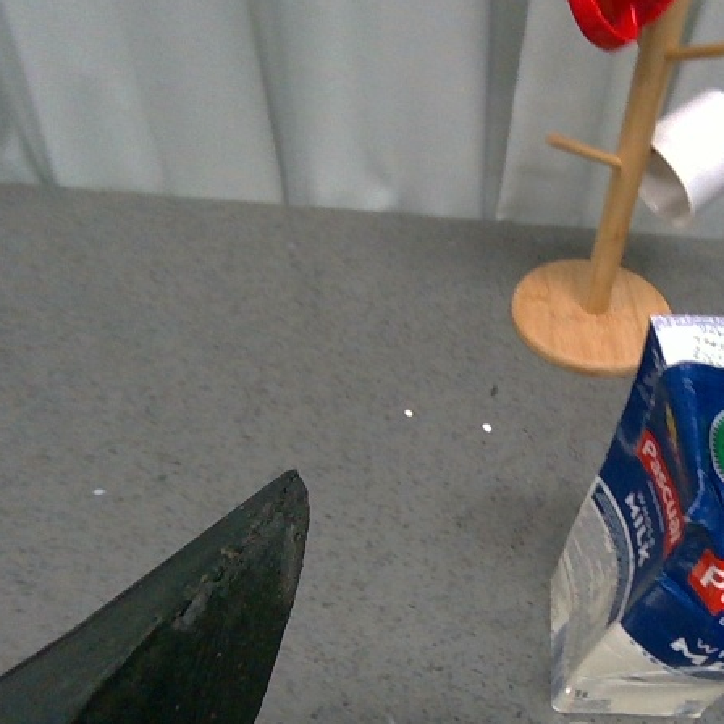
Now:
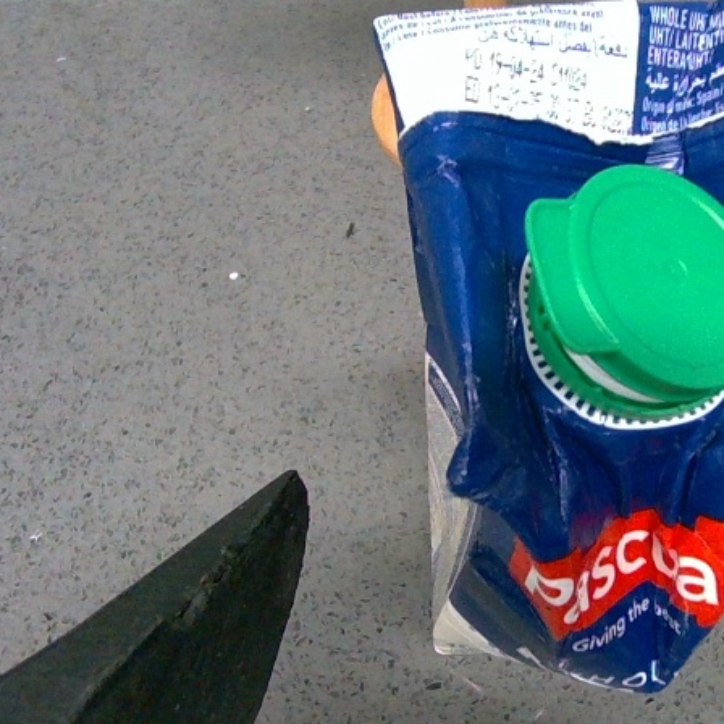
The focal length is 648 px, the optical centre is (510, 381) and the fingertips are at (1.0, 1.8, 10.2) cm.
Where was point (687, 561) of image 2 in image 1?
out of view
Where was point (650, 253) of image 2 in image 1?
out of view
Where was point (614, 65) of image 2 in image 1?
out of view
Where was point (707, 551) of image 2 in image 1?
out of view
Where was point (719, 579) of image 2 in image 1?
out of view
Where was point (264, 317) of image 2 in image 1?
[430, 446]
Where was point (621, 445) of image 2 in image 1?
out of view
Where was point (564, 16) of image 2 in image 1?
out of view
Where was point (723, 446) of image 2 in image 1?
out of view
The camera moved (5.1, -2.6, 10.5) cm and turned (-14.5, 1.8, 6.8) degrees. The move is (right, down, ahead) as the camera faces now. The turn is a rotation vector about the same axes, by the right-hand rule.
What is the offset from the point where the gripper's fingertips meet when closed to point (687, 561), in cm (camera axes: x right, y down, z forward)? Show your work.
Same point in image 1: out of view, so can't triangulate
Estimated depth ≈ 9.3 cm
Right of the camera = (x − centre x) × depth / focal length = (687 − 510) × 9.3 / 648 = 2.5 cm
Down from the camera = (y − centre y) × depth / focal length = (561 − 381) × 9.3 / 648 = 2.6 cm
Offset = (right, down, depth) − fingertips = (2.5, 2.6, 9.3) − (1.0, 1.8, 10.2) = (1.5, 0.8, -0.9) cm
Would the fingertips close on that exact spot? yes
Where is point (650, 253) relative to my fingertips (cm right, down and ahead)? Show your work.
Same point in image 1: out of view, so can't triangulate
Estimated depth ≈ 7.7 cm
Right of the camera = (x − centre x) × depth / focal length = (650 − 510) × 7.7 / 648 = 1.7 cm
Down from the camera = (y − centre y) × depth / focal length = (253 − 381) × 7.7 / 648 = -1.5 cm
Offset = (right, down, depth) − fingertips = (1.7, -1.5, 7.7) − (1.0, 1.8, 10.2) = (0.7, -3.3, -2.5) cm
Would the fingertips close on that exact spot? no
